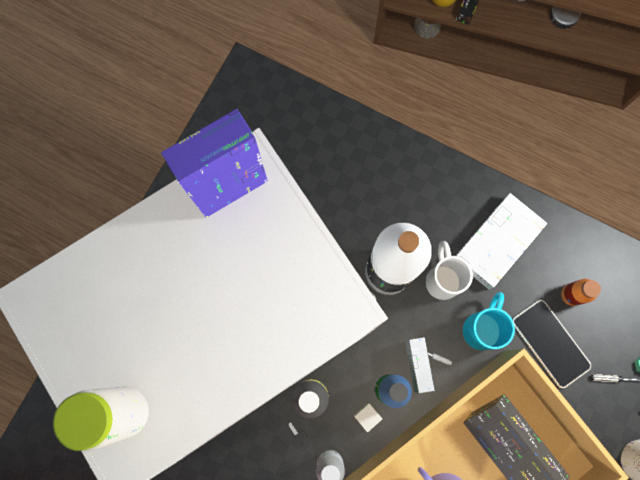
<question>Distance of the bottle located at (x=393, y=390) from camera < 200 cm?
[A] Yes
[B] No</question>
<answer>[A]</answer>
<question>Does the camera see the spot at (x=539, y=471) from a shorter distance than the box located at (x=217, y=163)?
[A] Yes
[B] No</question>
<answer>[B]</answer>
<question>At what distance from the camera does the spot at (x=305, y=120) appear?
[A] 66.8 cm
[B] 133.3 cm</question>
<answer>[B]</answer>
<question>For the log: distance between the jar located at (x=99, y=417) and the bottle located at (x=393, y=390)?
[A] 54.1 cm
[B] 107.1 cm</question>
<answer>[A]</answer>
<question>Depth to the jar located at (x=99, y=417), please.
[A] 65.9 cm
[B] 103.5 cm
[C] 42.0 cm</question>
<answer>[A]</answer>
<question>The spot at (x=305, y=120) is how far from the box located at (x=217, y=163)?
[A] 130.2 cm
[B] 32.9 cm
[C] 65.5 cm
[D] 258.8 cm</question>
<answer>[C]</answer>
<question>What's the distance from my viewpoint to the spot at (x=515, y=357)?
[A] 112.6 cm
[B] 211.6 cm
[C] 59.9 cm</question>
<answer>[A]</answer>
